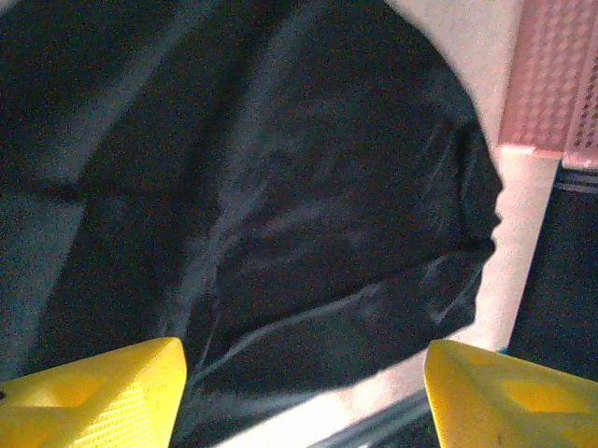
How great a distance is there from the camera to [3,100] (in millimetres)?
169

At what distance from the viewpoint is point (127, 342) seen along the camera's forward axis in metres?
0.233

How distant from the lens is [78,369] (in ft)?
0.237

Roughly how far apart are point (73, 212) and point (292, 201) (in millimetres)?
153

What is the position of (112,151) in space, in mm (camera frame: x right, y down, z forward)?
(-106, -41, 205)

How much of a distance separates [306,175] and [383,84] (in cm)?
11.1

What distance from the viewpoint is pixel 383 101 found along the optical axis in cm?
32.7

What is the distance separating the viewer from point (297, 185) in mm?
293

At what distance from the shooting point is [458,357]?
3.05 inches

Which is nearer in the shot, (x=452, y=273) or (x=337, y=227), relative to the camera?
(x=337, y=227)

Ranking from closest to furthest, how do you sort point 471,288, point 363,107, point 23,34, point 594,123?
1. point 23,34
2. point 363,107
3. point 594,123
4. point 471,288

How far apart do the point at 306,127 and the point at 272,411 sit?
26.0 cm

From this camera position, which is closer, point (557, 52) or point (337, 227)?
point (337, 227)

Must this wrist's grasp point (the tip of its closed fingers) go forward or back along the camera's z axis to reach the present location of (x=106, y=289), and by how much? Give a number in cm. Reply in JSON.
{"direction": "forward", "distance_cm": 12.5}

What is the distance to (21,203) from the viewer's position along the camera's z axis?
18.2 centimetres

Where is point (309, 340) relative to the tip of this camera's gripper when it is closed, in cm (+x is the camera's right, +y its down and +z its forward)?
(0.9, 7.5, 24.7)

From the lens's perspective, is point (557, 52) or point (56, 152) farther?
point (557, 52)

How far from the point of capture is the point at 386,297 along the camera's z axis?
405mm

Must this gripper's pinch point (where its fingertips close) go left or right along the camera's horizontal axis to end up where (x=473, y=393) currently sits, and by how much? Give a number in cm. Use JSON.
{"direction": "right", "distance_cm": 3.2}

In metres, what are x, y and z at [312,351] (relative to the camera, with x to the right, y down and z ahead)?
(0.013, 0.122, 0.346)

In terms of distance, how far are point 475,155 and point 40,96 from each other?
43.7 centimetres

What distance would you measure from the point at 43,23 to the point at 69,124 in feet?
0.154

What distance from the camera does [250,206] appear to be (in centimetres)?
27.1

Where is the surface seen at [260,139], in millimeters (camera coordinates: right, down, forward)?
(-28, -60, 262)

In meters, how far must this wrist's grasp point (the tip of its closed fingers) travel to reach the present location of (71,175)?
0.171

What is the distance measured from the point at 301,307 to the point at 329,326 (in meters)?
0.046

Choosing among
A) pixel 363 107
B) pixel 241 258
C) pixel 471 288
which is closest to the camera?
pixel 241 258
